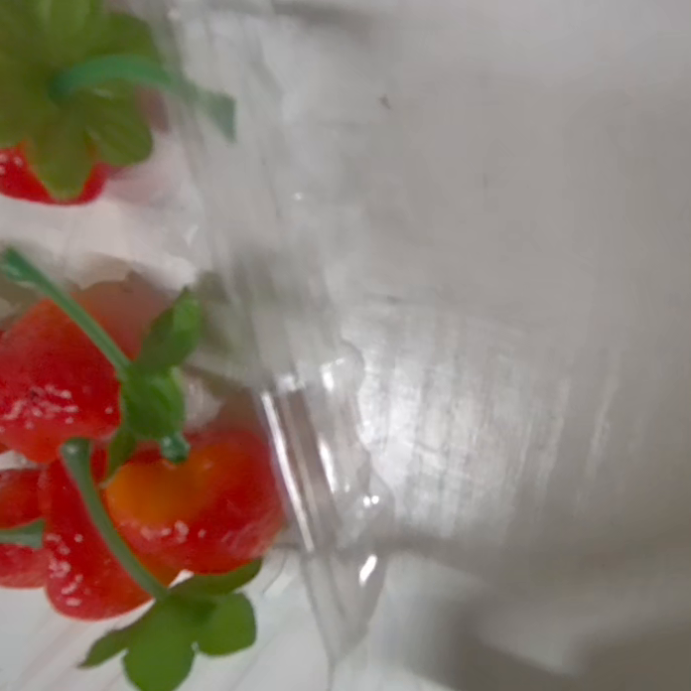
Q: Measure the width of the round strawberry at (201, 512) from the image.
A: 0.6 inches
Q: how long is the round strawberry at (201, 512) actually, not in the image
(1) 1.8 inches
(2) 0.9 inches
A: (2) 0.9 inches
